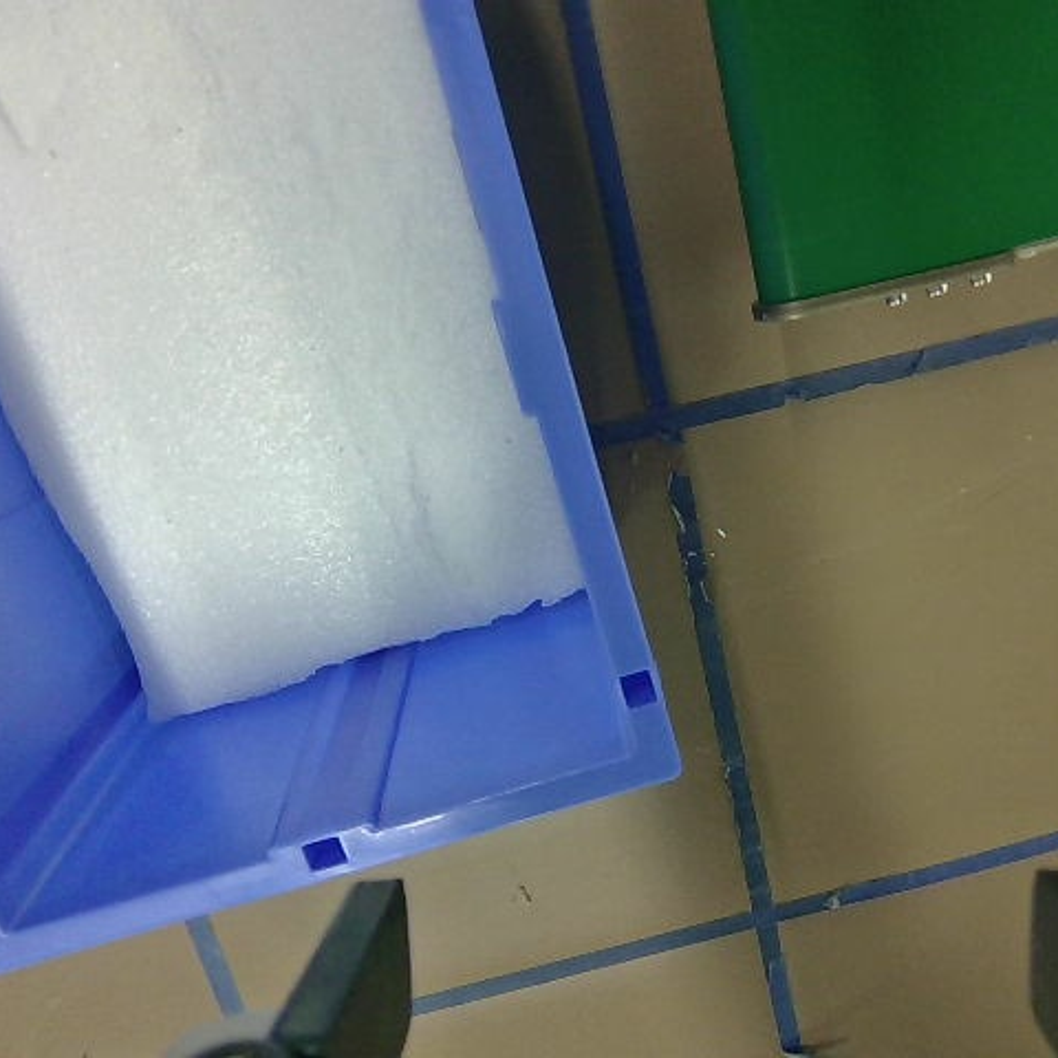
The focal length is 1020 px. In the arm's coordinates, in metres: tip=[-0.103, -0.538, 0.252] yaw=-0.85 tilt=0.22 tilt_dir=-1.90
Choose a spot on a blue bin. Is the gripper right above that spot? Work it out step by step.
Blue bin: at (84, 825)
Spot straight below the gripper: (631, 626)
Error right in the picture: about -0.167 m
Error up in the picture: about -0.075 m
Picture right, in the arm's axes = (cos(yaw), sin(yaw)) = (cos(-0.85), sin(-0.85)) = (0.660, -0.751)
Picture up, in the arm's axes = (-sin(yaw), cos(yaw)) = (0.751, 0.660)
Move = error right * picture right + error up * picture up = -0.167 * (0.660, -0.751) + (-0.075) * (0.751, 0.660) = (-0.167, 0.076) m
Goal = tip + move = (-0.103, -0.538) + (-0.167, 0.076) = (-0.270, -0.462) m
Distance to move = sqrt((-0.167)^2 + 0.076^2) = 0.183 m
Lined up (within 0.02 m)? 0.183 >= 0.02, so no
